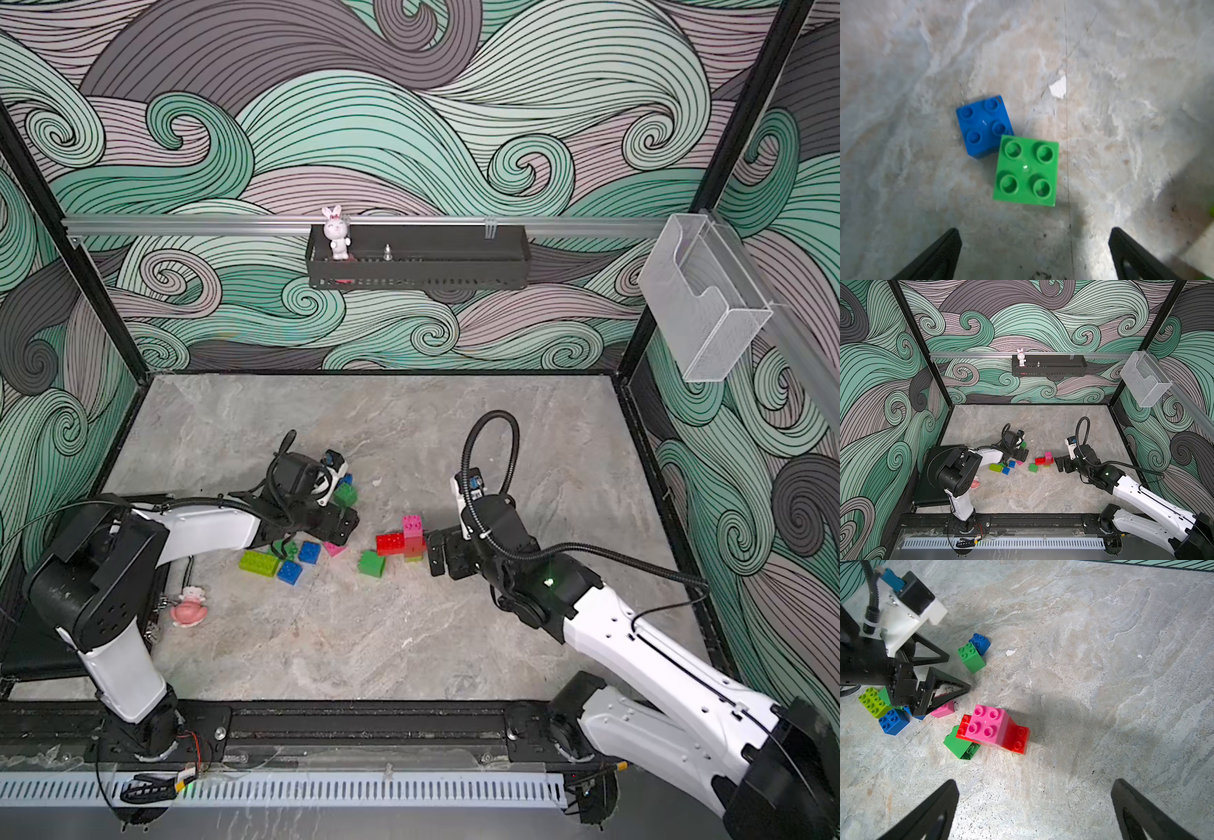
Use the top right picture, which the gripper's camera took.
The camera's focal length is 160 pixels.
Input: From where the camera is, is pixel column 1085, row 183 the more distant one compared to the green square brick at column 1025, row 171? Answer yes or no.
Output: yes
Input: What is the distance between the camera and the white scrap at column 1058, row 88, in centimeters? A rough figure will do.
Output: 14
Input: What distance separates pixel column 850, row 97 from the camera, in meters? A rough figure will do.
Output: 0.13
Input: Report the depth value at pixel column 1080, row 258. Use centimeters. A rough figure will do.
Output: 11
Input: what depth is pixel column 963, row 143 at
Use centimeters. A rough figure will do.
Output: 12
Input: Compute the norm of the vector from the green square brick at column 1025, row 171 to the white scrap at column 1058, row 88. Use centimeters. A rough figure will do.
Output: 8
